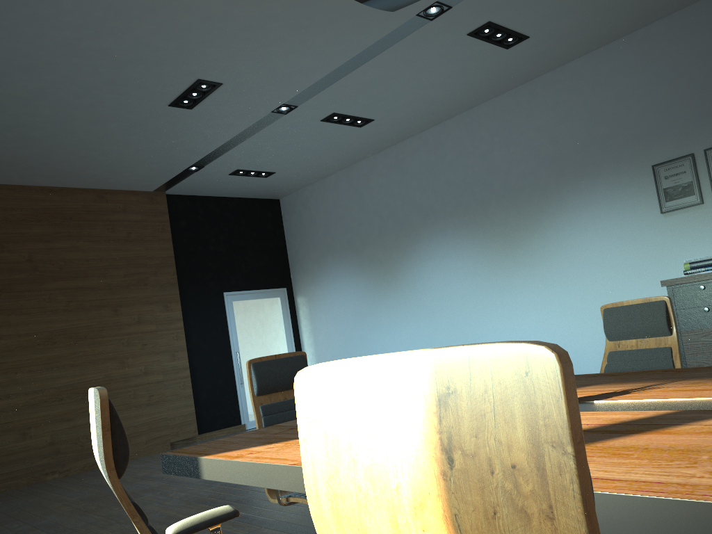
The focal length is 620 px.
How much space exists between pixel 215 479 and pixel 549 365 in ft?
6.22

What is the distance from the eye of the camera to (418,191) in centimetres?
830

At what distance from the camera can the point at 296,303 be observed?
10.5 meters

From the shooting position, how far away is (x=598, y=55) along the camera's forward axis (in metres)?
6.37

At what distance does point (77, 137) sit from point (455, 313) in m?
4.88

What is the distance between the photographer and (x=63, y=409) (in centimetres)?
776

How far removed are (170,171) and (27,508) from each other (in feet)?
14.4

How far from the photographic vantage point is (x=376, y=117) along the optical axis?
24.2 feet

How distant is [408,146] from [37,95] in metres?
4.59

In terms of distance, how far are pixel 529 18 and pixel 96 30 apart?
3.62m

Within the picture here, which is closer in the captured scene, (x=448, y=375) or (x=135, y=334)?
(x=448, y=375)

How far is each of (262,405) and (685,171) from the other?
4.71m

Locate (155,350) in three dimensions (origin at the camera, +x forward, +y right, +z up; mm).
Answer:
(8667, -2823, -778)

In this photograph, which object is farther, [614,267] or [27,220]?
[27,220]

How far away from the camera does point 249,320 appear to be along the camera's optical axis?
32.5ft

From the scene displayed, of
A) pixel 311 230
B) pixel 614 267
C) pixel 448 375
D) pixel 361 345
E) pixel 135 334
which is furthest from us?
pixel 311 230

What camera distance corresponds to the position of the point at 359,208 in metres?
9.17

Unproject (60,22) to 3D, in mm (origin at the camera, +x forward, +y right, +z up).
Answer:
(4443, -2129, 1968)

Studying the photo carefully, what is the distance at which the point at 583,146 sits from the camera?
655 cm

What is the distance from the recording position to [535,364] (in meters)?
0.55

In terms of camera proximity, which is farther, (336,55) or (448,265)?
(448,265)

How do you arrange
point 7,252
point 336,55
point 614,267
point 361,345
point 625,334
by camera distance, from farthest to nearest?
point 361,345
point 7,252
point 614,267
point 336,55
point 625,334

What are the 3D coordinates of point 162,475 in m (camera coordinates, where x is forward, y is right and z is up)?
(6.67, -2.10, -1.95)
